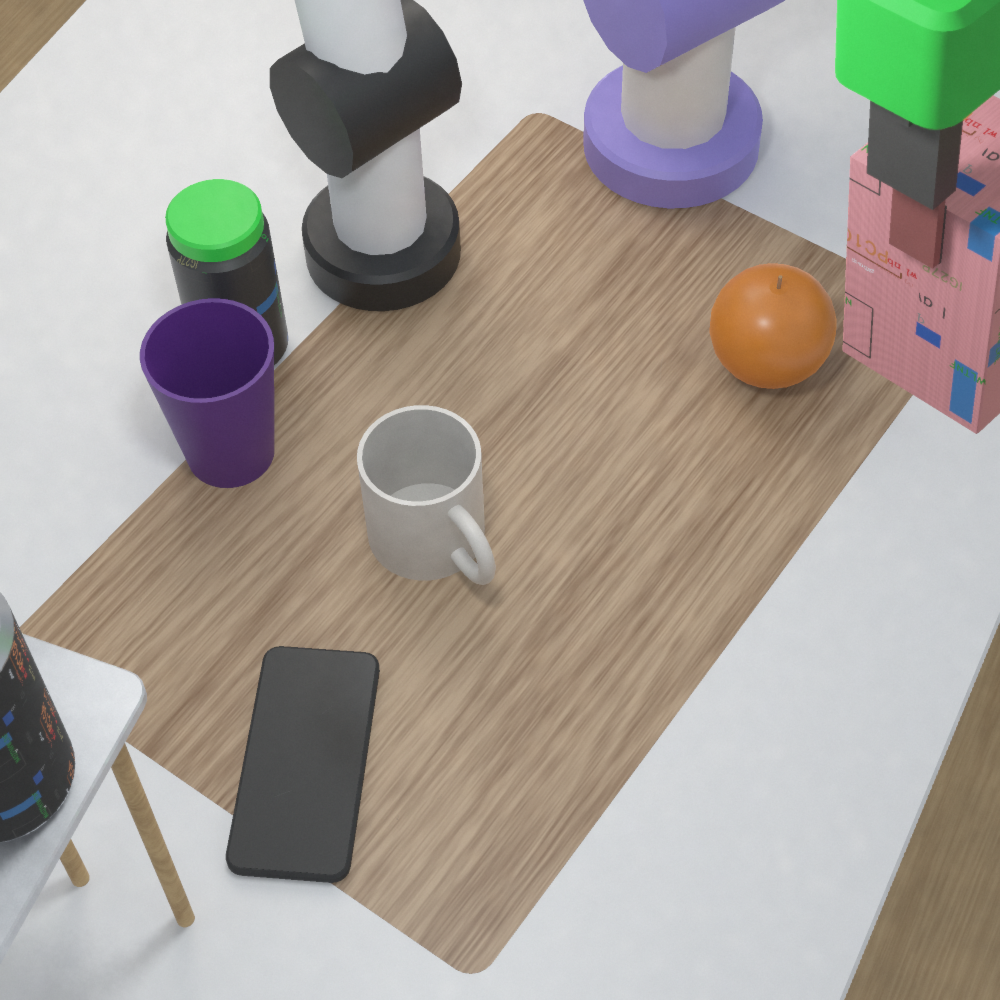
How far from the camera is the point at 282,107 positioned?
45.26 inches

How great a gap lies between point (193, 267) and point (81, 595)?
209 millimetres

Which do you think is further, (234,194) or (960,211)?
(234,194)

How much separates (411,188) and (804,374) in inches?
10.91

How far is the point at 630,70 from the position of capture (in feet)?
4.084

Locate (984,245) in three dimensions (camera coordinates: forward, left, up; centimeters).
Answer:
(74.0, -19.3, 10.1)

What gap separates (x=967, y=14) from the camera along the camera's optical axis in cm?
63.9

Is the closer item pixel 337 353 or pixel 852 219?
pixel 852 219

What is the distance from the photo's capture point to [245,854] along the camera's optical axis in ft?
3.329

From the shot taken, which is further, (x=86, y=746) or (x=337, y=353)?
(x=337, y=353)

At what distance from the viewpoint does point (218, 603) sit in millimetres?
1116

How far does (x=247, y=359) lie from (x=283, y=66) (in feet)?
0.584

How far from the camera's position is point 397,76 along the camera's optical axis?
3.647ft

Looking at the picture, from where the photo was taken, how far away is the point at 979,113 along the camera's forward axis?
0.776 m

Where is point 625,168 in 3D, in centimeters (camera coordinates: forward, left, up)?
(127.2, -8.6, 22.7)

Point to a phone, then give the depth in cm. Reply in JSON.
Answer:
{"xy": [304, 765], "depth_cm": 104.5}

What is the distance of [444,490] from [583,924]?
29.3 centimetres

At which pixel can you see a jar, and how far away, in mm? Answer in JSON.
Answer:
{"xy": [225, 251], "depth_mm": 1112}

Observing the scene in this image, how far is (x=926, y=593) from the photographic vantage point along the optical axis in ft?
3.644
